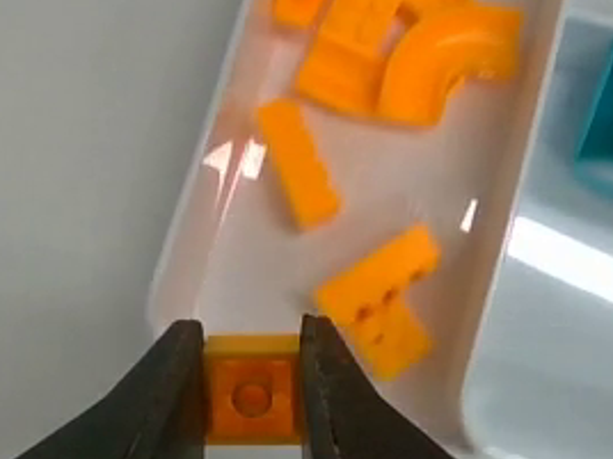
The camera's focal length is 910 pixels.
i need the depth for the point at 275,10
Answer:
Its depth is about 227 millimeters.
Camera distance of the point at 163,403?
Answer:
Roughly 113 millimeters.
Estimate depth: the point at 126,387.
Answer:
Close to 113 millimeters.
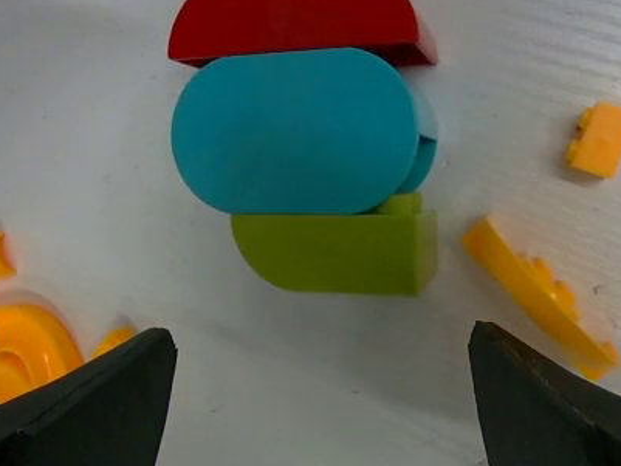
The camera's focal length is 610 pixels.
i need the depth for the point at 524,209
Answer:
Its depth is about 160 millimeters.
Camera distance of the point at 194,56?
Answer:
Roughly 153 millimeters.
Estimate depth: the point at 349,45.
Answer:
Close to 140 millimeters.
